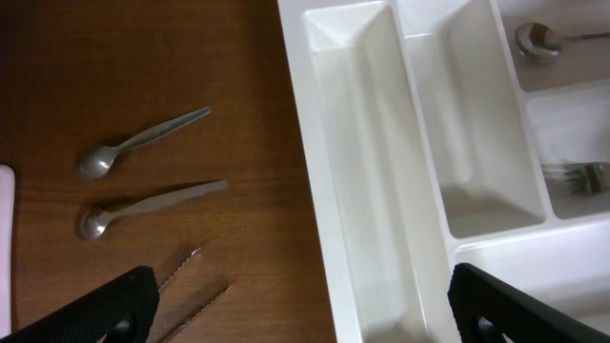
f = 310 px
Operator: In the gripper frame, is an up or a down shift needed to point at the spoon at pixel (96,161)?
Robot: Down
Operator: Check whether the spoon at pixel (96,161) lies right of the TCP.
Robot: No
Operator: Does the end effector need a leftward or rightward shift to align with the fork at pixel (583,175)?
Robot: Right
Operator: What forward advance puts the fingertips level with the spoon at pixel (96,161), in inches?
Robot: Around 6.8 in
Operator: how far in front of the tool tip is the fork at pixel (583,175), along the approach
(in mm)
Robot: Around 180 mm
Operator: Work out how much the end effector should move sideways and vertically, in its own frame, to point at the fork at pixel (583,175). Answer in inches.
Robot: Right: 10.0 in, then down: 2.1 in
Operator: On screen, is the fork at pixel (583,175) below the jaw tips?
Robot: No
